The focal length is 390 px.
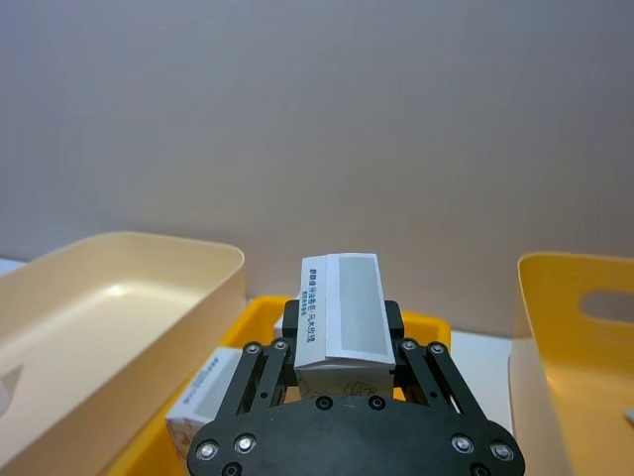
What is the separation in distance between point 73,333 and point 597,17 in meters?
0.594

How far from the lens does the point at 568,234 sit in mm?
360

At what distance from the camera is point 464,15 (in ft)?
1.050

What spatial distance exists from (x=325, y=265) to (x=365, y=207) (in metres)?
0.250

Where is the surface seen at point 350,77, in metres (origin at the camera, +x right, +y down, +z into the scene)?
(0.030, -0.151, 0.367)

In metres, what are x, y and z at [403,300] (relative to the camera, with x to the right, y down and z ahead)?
(0.096, 0.072, 0.443)

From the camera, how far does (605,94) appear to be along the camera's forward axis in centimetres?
31.1

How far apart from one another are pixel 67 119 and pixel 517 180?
1.758 ft

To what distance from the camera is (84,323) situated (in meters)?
0.469

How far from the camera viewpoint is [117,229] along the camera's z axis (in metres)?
0.549

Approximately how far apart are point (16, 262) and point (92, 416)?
521 mm

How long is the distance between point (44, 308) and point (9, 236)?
276 mm

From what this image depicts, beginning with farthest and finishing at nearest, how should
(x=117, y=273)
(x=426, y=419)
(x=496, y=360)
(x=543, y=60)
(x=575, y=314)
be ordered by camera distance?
(x=117, y=273)
(x=496, y=360)
(x=575, y=314)
(x=543, y=60)
(x=426, y=419)

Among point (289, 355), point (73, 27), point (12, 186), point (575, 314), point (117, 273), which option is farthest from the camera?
point (12, 186)

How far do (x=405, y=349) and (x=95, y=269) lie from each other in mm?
500

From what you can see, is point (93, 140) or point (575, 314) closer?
point (575, 314)

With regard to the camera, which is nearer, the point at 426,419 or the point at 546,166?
the point at 426,419

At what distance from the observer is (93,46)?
0.442 meters

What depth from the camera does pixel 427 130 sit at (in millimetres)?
363

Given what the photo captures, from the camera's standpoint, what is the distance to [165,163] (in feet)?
1.555

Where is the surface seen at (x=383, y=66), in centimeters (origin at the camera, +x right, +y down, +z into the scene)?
(5.9, -15.6, 35.4)

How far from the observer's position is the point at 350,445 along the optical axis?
103 millimetres

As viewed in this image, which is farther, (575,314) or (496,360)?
(496,360)
